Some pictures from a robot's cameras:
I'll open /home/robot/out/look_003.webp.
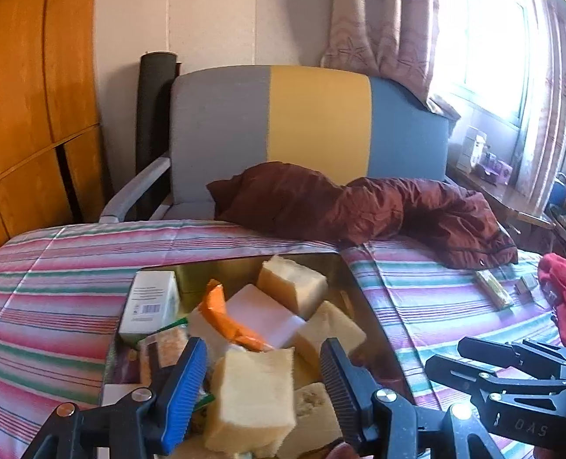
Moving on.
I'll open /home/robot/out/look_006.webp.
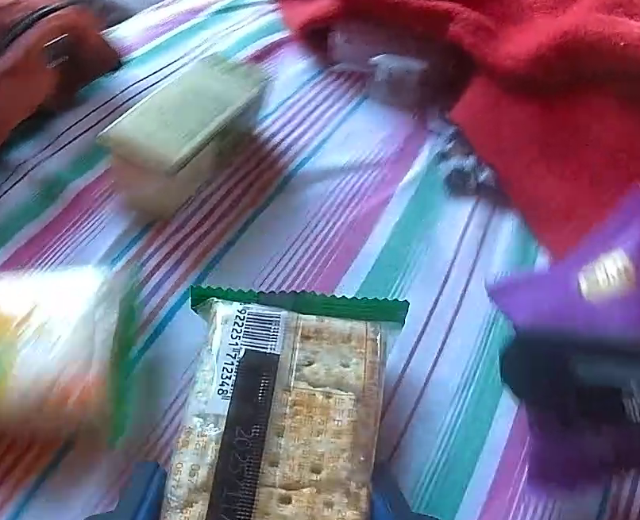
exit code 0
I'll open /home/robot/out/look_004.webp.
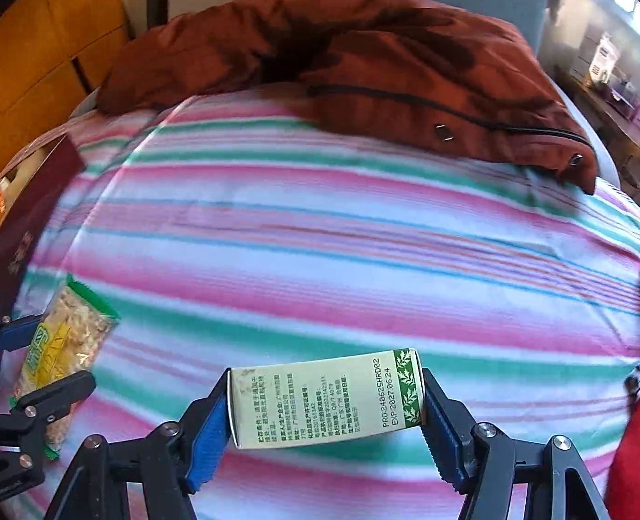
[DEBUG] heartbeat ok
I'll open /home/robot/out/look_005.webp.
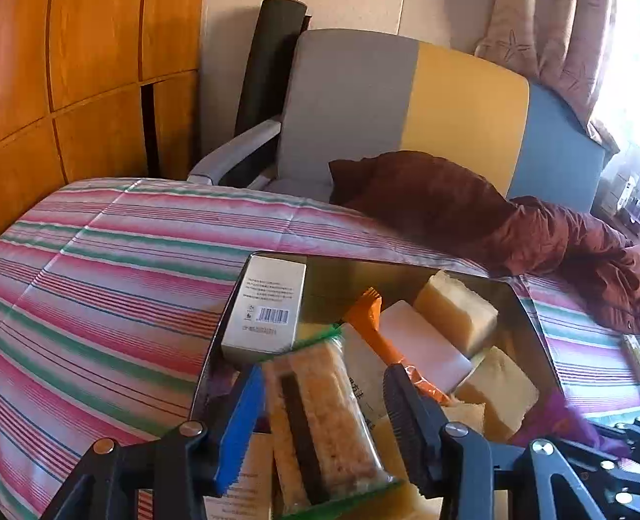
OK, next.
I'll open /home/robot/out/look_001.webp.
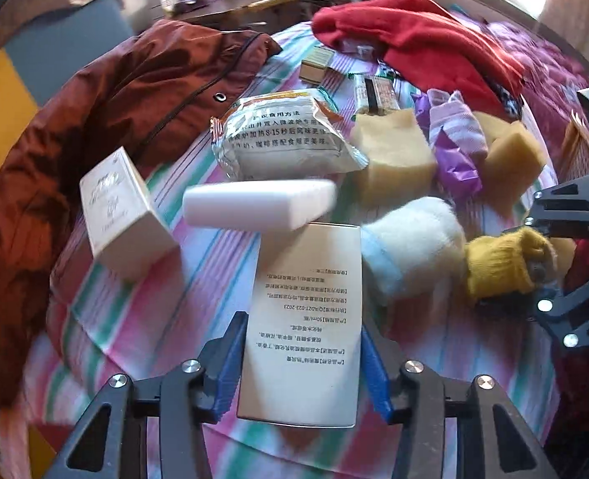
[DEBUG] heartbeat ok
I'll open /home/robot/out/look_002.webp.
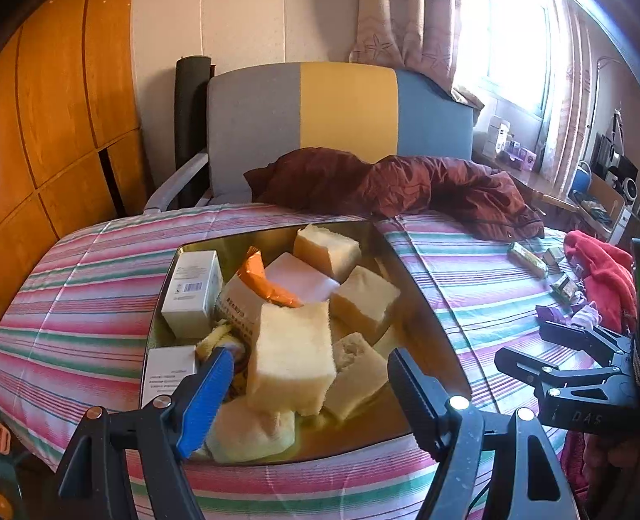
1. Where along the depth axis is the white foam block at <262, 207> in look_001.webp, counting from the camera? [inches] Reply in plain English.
Roughly 4.3 inches from the viewpoint.
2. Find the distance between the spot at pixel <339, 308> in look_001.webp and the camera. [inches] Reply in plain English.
Around 4.2 inches.
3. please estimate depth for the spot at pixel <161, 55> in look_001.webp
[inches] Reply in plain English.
I'd say 8.1 inches.
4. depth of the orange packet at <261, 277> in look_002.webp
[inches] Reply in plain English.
About 9.8 inches.
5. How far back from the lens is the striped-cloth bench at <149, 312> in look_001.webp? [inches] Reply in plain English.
About 6.3 inches.
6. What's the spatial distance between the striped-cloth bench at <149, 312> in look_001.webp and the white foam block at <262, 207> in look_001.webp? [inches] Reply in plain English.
Close to 4.9 inches.
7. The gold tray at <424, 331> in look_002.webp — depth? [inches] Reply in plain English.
Roughly 9.4 inches from the viewpoint.
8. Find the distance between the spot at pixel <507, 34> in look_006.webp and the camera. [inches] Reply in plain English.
It's 8.0 inches away.
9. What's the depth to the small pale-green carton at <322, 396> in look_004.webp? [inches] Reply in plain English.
It's about 3.3 inches away.
